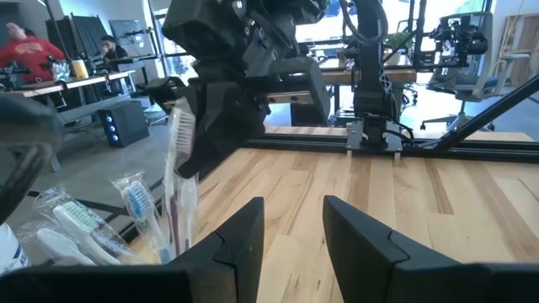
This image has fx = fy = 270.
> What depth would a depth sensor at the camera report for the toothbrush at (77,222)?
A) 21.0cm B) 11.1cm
A
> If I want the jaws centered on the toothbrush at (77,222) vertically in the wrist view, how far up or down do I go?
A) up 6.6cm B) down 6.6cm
B
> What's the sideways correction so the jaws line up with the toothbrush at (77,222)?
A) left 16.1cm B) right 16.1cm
A
